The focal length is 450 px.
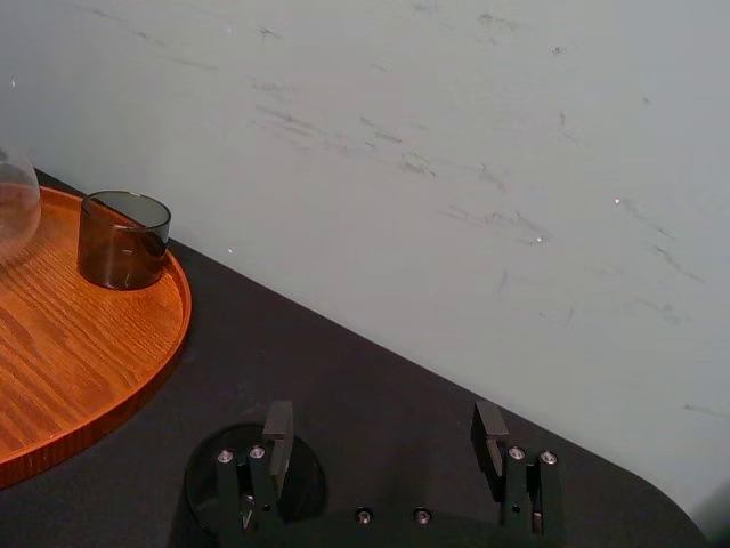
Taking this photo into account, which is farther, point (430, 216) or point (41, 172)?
point (41, 172)

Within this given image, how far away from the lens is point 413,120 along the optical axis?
36.6 cm

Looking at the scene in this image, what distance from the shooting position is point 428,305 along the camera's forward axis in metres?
0.415

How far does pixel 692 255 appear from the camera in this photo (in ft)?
1.101

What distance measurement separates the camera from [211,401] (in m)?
0.304

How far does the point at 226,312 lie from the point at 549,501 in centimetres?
31.5

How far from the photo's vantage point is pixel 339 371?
14.86 inches

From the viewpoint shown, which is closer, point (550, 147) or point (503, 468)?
point (503, 468)

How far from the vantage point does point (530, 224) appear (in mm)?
364

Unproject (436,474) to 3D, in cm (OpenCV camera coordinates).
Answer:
(4.9, 13.7, 31.7)

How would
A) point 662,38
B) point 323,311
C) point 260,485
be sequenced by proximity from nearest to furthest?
point 260,485 < point 662,38 < point 323,311

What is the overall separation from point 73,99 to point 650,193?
1.790ft

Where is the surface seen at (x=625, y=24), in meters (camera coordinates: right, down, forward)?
(0.175, -0.174, 0.302)

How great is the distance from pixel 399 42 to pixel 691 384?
1.195 ft

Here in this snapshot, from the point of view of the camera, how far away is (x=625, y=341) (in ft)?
1.219

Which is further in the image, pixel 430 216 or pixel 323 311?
pixel 323 311

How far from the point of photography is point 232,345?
360 millimetres

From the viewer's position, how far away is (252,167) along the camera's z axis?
1.393 feet

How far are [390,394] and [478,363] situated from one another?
0.096 m

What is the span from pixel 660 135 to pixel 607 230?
75 millimetres

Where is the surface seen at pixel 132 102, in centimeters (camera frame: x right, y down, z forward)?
(-23.2, -17.7, 44.1)

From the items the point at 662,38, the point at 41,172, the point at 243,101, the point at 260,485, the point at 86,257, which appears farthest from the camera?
the point at 41,172

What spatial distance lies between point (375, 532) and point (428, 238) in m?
0.300
